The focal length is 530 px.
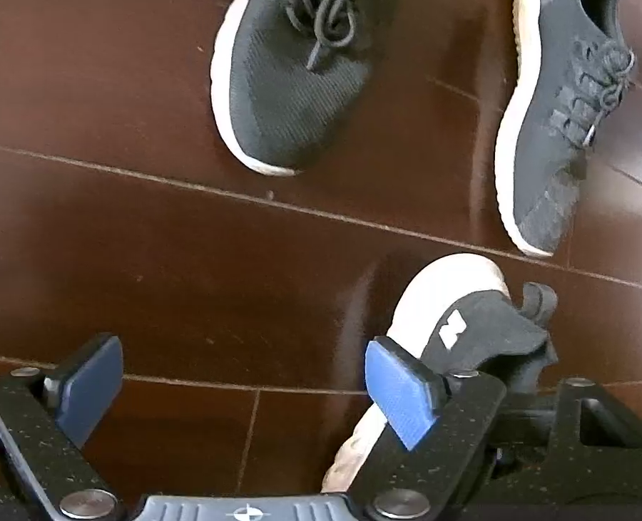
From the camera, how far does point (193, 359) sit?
0.28 metres

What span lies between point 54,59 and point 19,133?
1.65 inches

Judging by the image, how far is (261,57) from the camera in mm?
259

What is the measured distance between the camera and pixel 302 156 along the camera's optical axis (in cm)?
28.9

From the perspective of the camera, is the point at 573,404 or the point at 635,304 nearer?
the point at 573,404

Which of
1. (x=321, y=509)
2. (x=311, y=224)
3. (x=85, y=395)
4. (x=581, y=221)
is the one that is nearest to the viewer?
(x=321, y=509)

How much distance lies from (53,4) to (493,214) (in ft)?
1.05

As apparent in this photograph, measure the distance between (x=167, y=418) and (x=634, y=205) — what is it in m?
0.49

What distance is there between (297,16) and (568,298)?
1.098 feet

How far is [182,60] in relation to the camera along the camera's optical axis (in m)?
0.26

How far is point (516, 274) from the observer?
39.8 cm

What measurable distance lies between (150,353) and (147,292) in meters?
0.03

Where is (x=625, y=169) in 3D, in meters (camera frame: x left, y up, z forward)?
(-0.316, 0.086, 0.476)

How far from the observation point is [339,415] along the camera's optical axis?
0.33 metres

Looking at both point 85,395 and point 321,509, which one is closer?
point 321,509

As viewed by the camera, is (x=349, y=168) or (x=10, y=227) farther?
(x=349, y=168)

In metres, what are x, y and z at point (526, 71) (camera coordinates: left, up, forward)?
(-0.161, 0.139, 0.367)

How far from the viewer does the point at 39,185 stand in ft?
0.76

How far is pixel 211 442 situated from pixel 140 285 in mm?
102

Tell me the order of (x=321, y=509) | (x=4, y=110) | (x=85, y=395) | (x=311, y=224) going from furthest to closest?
(x=311, y=224) > (x=4, y=110) > (x=85, y=395) > (x=321, y=509)

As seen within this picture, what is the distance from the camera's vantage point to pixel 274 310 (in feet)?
0.98

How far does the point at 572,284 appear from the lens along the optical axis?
43.9cm

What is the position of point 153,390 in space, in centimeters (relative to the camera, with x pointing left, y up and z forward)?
(8.9, -7.2, 27.5)
